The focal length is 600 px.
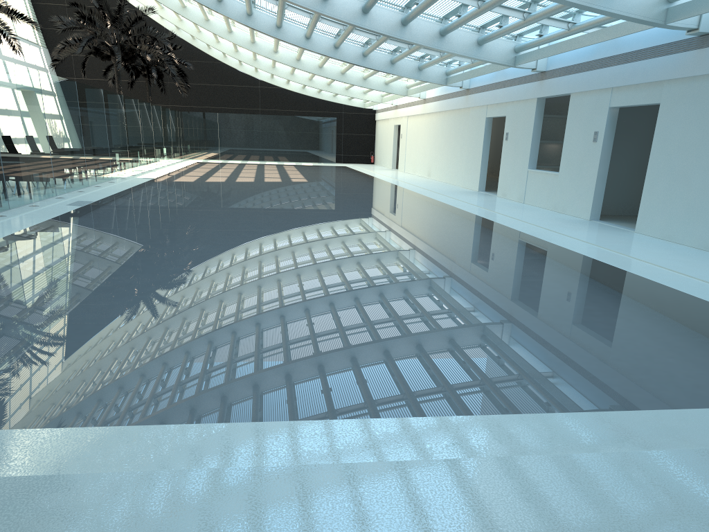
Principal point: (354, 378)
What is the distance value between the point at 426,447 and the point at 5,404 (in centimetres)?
249

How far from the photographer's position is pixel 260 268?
24.6 feet

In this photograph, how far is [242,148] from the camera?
120ft

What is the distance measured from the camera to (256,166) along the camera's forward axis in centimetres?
3201

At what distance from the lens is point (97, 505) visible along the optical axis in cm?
257

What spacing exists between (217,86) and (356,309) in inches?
1403

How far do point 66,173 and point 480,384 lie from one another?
1437 cm

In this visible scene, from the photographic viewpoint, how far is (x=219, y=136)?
3602 cm

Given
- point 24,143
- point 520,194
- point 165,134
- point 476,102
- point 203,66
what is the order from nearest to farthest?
point 24,143, point 520,194, point 476,102, point 165,134, point 203,66

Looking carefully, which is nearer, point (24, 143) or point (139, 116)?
point (24, 143)

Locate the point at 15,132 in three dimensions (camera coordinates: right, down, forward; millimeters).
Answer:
(-6704, -4859, 11941)

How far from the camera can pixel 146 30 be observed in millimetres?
24939

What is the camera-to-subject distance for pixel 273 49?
81.1ft

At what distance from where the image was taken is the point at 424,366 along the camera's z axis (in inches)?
174

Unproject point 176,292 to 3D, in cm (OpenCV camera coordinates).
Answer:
(-184, -88, 621)

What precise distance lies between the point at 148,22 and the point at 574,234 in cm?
3340

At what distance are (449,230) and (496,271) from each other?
147 inches

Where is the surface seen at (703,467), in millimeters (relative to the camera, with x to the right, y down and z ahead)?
(1764, 452, 3049)

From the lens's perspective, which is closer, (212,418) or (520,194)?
(212,418)

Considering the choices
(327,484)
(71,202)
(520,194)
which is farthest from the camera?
(520,194)

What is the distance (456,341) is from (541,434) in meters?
1.73

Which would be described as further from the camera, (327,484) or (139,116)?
(139,116)

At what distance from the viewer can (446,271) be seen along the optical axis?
25.2 ft
